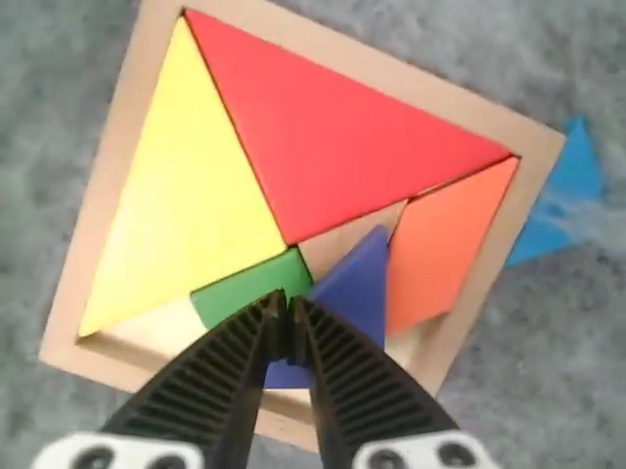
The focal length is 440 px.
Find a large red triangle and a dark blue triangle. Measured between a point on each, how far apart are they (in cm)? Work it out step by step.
Large red triangle: at (323, 136), depth ≈ 12.4 cm
Dark blue triangle: at (352, 283), depth ≈ 12.0 cm
Offset in the image plane ≈ 4.2 cm
Depth offset = 12.4 − 12.0 = 0.4 cm
Distance = √(offset in the image plane² + depth offset²) = √(4.2² + 0.4²) = 4.2 cm
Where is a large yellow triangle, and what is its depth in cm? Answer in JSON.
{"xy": [187, 195], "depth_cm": 12.7}
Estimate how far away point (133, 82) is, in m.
0.121
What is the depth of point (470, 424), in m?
0.154
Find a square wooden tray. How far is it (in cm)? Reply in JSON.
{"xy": [96, 220], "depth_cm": 12.9}
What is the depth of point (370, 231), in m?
0.130
